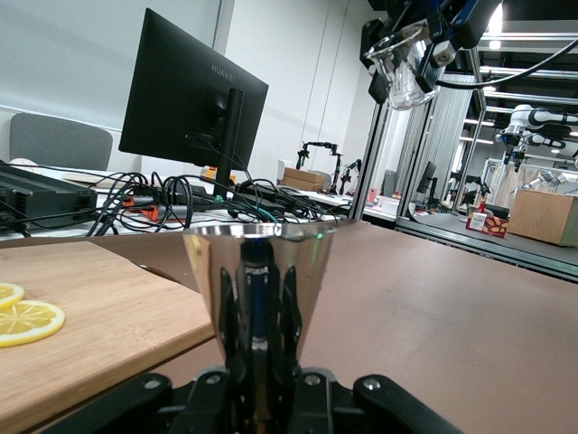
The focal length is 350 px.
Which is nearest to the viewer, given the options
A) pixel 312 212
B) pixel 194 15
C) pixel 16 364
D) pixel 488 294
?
pixel 16 364

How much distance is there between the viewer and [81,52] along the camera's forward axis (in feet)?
6.901

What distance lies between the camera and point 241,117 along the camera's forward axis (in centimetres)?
113.9

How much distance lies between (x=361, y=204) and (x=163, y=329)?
3.647ft

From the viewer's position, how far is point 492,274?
0.883 meters

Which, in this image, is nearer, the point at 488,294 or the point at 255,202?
the point at 488,294

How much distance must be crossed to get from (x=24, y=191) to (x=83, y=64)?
209.2 centimetres

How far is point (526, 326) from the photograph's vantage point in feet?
1.747

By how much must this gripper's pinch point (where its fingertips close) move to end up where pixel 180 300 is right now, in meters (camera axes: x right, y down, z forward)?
(-0.097, 0.014, 0.168)

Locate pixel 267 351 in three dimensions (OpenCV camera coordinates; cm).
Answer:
(-0.7, 3.9, 10.4)

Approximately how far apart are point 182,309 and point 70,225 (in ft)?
1.079

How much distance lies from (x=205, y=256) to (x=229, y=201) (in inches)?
33.91

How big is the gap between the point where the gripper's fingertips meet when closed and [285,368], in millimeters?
59

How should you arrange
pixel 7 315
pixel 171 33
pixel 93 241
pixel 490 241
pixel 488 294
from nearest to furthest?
1. pixel 7 315
2. pixel 93 241
3. pixel 488 294
4. pixel 171 33
5. pixel 490 241

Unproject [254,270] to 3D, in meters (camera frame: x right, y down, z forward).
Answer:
(-0.011, 0.014, 0.098)

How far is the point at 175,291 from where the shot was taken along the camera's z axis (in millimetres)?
348

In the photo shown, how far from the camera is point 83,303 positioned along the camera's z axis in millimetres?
285

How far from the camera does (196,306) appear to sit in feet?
1.079

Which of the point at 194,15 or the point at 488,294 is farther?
the point at 194,15

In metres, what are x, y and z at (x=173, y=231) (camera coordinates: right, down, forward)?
(-0.212, 0.019, 0.626)

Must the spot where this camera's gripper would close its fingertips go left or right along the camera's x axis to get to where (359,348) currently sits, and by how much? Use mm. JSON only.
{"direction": "right", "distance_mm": 78}

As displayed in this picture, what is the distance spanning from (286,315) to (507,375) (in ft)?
1.201

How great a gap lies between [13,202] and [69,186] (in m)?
0.109

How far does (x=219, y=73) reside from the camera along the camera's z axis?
3.245 feet

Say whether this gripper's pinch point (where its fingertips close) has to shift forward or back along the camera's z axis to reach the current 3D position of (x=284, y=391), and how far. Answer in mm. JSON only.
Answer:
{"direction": "back", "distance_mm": 55}

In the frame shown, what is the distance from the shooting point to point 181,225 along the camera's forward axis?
687 mm

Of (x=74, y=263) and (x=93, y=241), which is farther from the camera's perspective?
(x=93, y=241)
